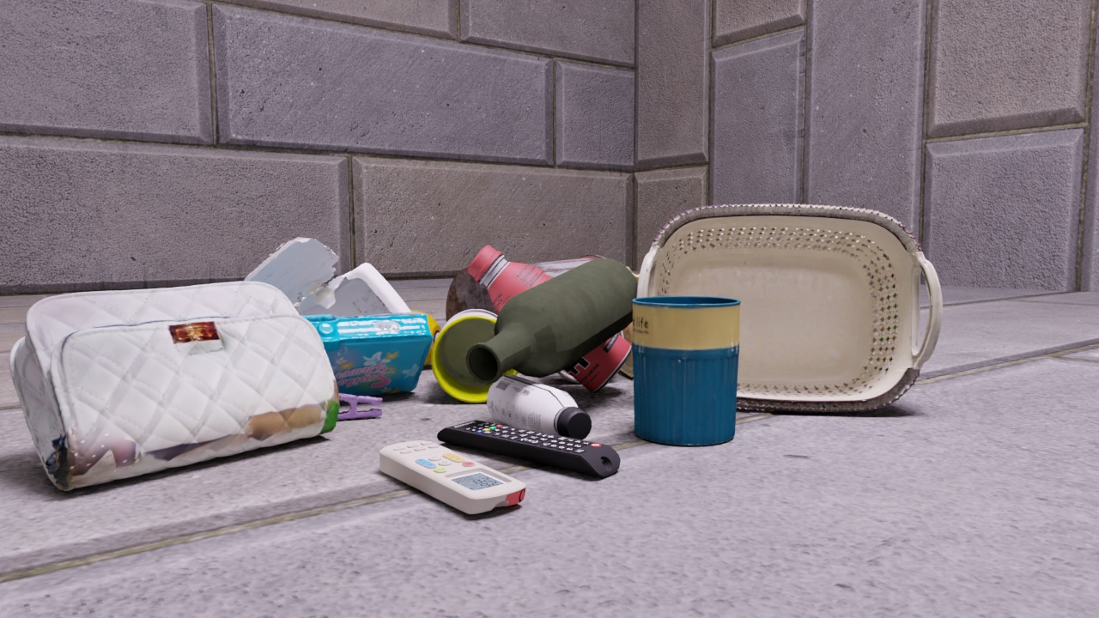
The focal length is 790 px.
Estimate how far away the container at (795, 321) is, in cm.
73.6
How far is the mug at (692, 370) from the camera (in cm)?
62.6
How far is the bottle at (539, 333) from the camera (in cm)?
77.6
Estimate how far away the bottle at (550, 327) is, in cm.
65.4
